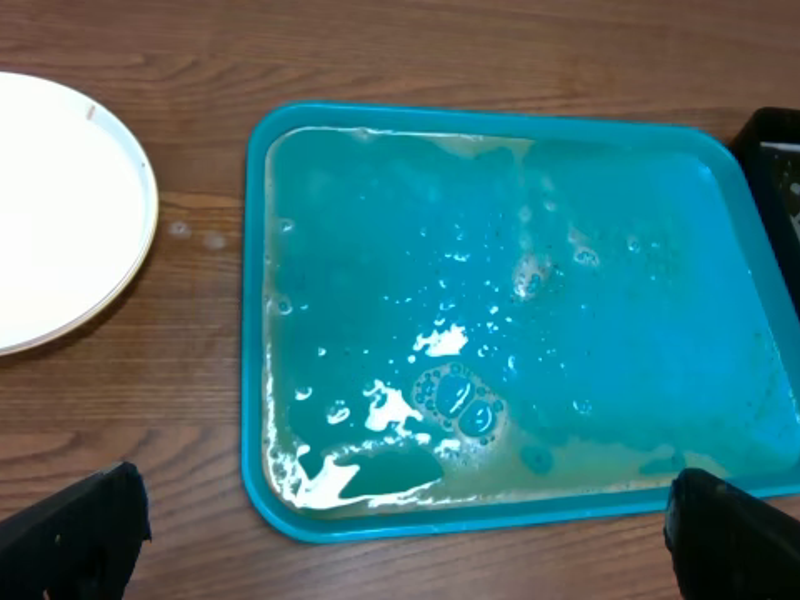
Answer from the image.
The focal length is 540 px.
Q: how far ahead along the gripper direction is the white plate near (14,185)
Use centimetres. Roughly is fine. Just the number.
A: 27
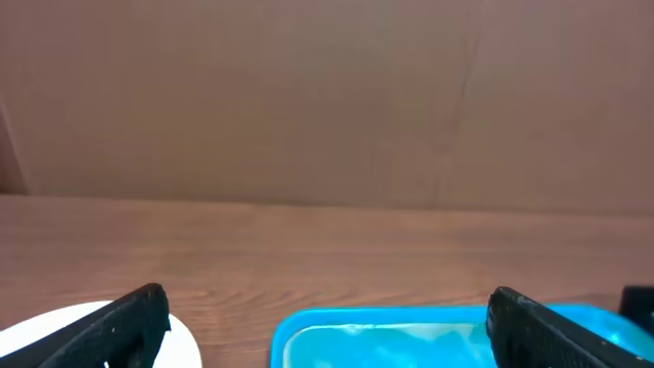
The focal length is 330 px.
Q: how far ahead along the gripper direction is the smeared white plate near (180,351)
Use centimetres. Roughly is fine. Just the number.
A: 12
